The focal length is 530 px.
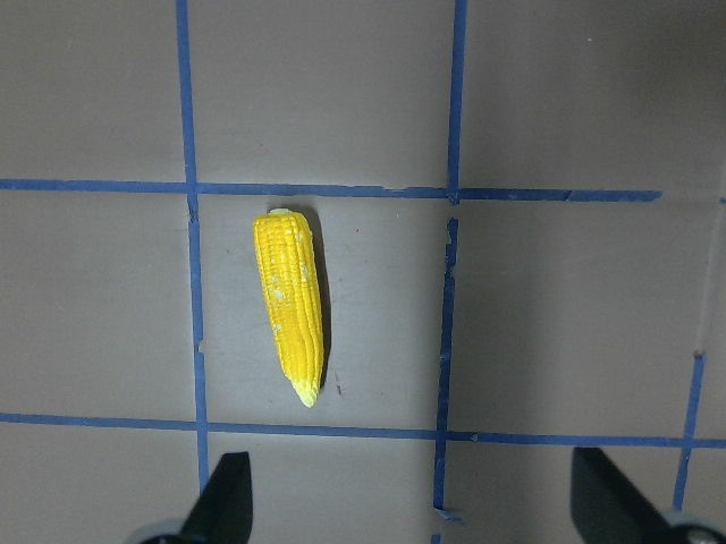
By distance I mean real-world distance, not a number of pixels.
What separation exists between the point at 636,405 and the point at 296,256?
356 millimetres

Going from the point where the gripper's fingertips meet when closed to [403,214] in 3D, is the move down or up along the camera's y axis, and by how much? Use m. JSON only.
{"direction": "up", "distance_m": 0.112}

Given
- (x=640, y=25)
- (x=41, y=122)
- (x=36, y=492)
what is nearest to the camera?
(x=640, y=25)

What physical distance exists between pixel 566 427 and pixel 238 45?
46.8 cm

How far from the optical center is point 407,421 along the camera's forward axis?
52.0 cm

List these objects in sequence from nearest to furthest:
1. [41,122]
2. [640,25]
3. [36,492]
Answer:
[640,25] < [41,122] < [36,492]

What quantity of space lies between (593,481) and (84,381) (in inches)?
20.56

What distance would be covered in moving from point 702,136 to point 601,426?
0.925ft

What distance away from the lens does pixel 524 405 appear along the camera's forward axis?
512 mm

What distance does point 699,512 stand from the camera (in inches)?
20.82

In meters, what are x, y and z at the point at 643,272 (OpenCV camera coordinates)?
(0.254, -0.001, 0.481)

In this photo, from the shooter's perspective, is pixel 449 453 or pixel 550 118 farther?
pixel 449 453

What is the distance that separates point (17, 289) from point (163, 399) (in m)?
0.175

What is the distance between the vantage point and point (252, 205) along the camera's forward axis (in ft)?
1.583

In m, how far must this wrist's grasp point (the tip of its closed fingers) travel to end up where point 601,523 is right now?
0.056

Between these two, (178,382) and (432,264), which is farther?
(178,382)

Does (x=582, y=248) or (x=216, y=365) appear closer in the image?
(x=582, y=248)

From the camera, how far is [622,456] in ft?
1.702

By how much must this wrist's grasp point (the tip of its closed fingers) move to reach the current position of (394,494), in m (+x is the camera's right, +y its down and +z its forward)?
(0.016, 0.168, 0.377)

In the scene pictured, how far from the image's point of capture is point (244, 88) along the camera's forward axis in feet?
1.514

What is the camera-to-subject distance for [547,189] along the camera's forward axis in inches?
18.49

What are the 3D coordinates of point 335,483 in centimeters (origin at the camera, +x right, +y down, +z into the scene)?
(-3.1, 21.4, 53.7)

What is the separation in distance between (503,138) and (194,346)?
34.8cm

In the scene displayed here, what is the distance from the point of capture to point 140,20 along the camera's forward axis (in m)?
0.453

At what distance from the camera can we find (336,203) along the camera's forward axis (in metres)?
0.479

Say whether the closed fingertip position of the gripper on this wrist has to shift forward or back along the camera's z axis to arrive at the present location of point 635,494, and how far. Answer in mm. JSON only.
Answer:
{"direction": "back", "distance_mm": 43}

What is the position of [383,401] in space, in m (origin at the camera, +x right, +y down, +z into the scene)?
(0.018, 0.126, 0.517)
